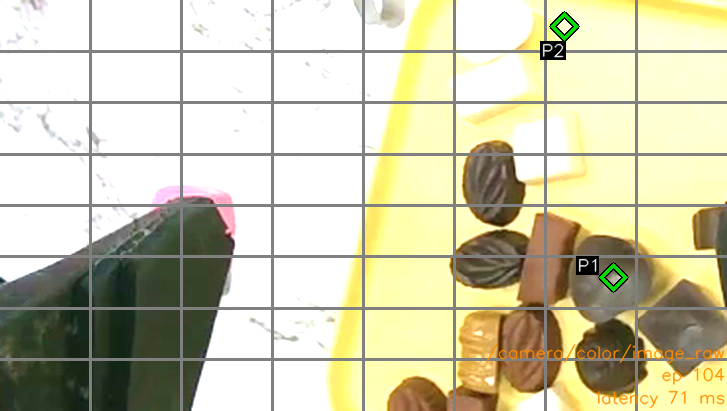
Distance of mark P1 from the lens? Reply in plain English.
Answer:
Looks like 31.8 centimetres.
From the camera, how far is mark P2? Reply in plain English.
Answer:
About 34.7 centimetres.
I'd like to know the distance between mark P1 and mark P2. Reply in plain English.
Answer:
Roughly 10.6 centimetres in a straight line.
